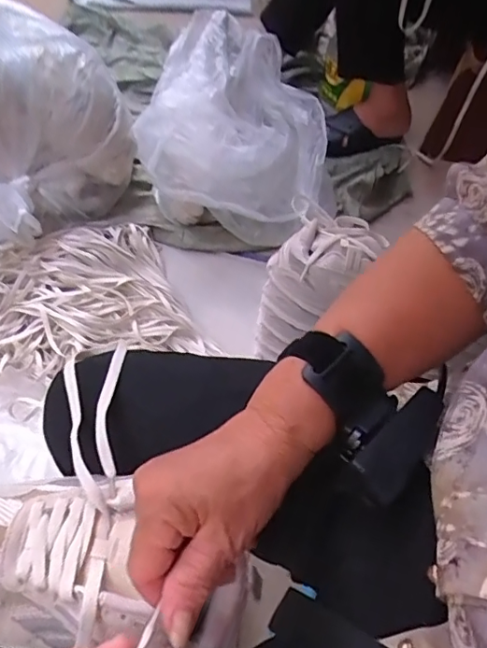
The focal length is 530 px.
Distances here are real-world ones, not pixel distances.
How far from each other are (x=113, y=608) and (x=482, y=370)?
9.45 inches

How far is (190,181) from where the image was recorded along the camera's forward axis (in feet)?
3.07

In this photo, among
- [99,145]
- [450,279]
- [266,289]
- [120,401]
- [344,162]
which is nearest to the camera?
[450,279]

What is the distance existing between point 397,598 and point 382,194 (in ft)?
3.30

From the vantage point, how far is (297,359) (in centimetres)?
28.4

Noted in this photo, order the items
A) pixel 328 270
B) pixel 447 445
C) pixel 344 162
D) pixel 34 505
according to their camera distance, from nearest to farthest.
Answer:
pixel 447 445, pixel 34 505, pixel 328 270, pixel 344 162

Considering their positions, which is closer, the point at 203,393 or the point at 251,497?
the point at 251,497

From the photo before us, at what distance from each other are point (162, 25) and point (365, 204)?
0.87 m

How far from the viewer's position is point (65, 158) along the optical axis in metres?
0.95

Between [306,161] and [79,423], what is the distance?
2.552ft

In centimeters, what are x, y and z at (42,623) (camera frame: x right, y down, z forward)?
(-12.3, 18.3, 32.5)

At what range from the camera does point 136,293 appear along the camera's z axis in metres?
0.91

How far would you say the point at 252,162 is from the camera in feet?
3.13

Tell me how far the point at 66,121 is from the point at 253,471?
2.768 feet

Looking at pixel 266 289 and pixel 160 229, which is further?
pixel 160 229

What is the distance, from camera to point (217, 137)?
93.6 centimetres

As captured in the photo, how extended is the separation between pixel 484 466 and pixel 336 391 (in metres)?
0.08

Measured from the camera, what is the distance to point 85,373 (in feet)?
1.37

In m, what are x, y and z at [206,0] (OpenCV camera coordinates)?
(-0.130, -1.124, 1.825)

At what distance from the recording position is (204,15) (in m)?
1.11

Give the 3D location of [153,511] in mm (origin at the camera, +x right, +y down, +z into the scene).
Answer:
(-42, 88, 248)

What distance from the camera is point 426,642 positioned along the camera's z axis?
0.790ft

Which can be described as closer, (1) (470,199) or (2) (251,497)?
(2) (251,497)
